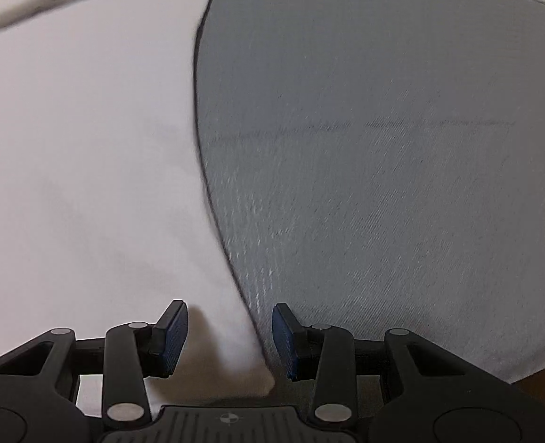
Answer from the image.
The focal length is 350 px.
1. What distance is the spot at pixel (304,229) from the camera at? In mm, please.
around 204 mm
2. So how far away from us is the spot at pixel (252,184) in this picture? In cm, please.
around 21.0 cm
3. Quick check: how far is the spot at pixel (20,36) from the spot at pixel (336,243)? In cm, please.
around 33.2 cm
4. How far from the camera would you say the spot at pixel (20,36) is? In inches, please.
around 9.3 in
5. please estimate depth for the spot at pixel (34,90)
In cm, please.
around 22.2 cm
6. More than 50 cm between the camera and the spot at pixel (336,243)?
no
